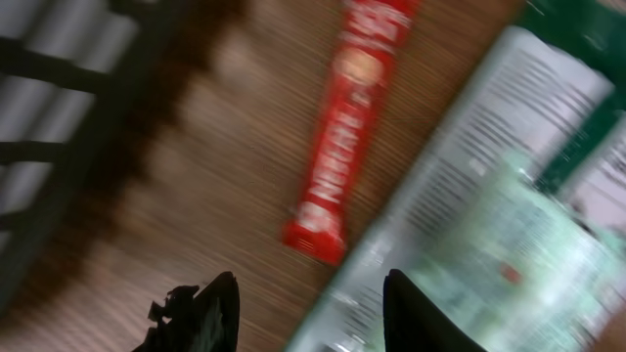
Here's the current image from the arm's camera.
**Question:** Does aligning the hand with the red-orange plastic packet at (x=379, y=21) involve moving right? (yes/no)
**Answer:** yes

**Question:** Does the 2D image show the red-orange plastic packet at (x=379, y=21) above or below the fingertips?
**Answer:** above

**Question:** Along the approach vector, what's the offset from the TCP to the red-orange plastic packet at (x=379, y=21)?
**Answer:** 0.124 m

